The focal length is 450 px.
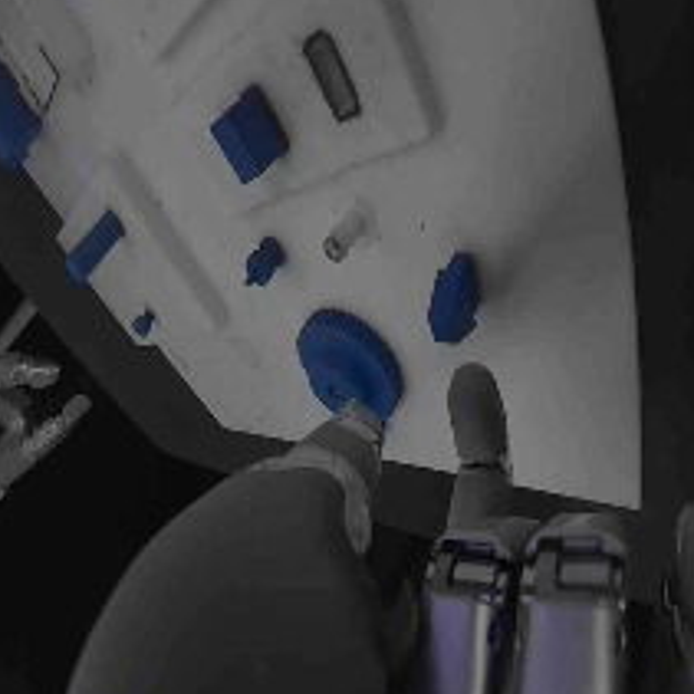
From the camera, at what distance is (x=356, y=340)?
21.5cm

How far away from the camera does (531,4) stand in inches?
3.95

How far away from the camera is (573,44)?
0.100 m

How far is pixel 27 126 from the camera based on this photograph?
0.252 metres

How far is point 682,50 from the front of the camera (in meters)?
0.087
